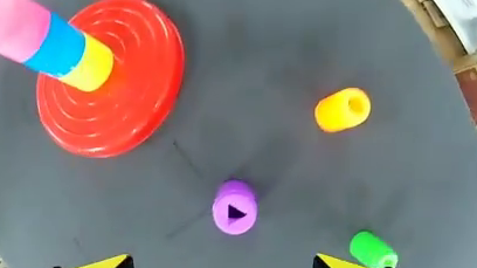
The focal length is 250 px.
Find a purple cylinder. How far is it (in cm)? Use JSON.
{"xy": [234, 208], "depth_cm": 17.5}
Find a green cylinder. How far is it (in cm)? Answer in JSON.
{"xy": [368, 249], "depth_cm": 19.4}
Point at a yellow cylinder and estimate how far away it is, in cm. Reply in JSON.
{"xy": [345, 109], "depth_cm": 16.3}
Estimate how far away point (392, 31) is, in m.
0.200
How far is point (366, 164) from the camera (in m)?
0.216
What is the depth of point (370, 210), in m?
0.219
